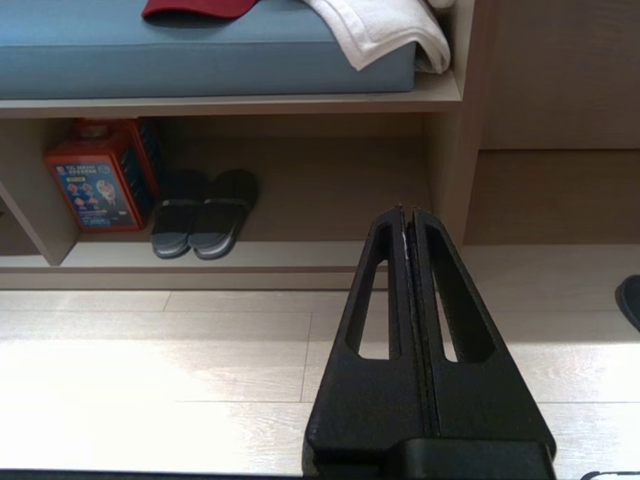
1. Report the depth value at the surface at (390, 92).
~69.3 cm.
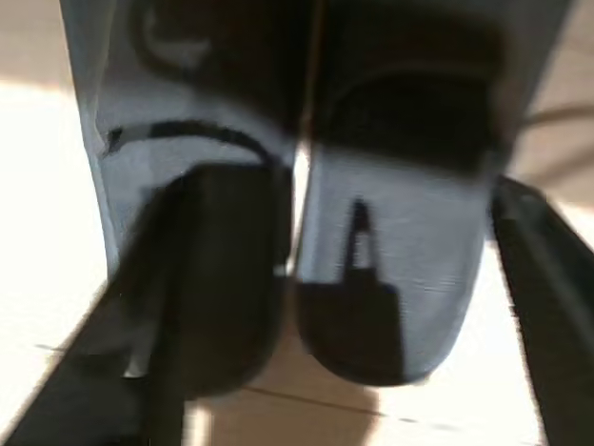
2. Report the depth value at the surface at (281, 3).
~25.2 cm.
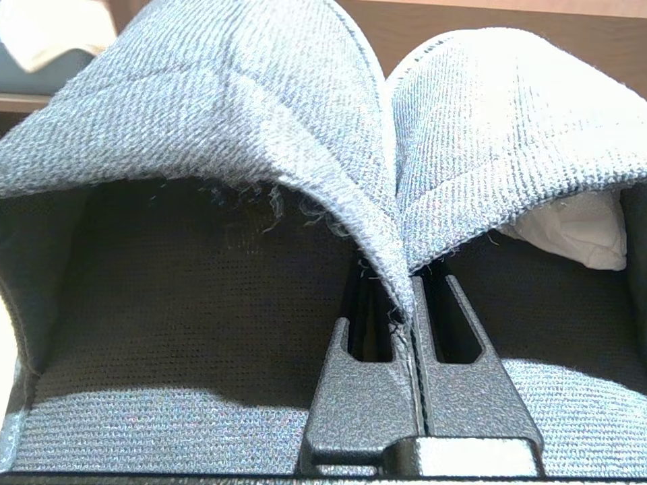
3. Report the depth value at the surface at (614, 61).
~105.9 cm.
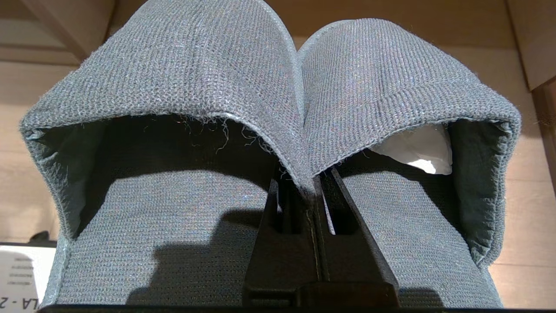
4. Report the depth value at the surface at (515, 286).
~59.3 cm.
